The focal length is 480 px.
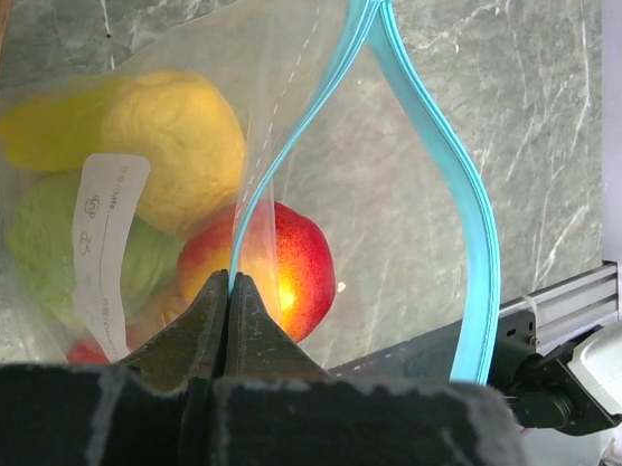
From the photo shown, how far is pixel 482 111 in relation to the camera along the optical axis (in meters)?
0.522

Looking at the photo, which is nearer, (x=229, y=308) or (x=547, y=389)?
(x=229, y=308)

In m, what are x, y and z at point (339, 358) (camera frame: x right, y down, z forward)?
(0.025, 0.114, 0.448)

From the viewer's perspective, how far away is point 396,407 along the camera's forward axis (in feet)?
0.110

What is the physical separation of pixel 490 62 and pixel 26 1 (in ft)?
1.435

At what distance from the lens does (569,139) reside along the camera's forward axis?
61.5cm

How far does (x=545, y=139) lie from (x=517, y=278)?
6.48 inches

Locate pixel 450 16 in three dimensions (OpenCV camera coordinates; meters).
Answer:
(0.134, -0.211, 0.482)

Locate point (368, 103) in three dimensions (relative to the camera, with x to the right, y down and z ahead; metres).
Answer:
(0.050, -0.116, 0.437)

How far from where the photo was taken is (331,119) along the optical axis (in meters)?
0.416

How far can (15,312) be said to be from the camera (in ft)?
0.958

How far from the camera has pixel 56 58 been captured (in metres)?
0.291

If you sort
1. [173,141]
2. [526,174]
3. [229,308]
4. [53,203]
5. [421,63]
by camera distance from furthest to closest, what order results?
[526,174], [421,63], [53,203], [173,141], [229,308]

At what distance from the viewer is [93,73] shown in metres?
0.305

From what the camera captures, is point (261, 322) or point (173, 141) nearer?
point (261, 322)

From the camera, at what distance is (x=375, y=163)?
448 millimetres

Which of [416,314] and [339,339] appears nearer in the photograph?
[339,339]

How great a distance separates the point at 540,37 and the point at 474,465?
0.631 metres

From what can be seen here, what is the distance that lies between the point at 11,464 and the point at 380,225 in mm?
439

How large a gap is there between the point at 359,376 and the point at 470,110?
28.9 cm

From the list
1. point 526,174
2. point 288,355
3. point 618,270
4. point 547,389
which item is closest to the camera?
point 288,355

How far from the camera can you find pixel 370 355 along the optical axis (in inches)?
18.45

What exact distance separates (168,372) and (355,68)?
0.393 m
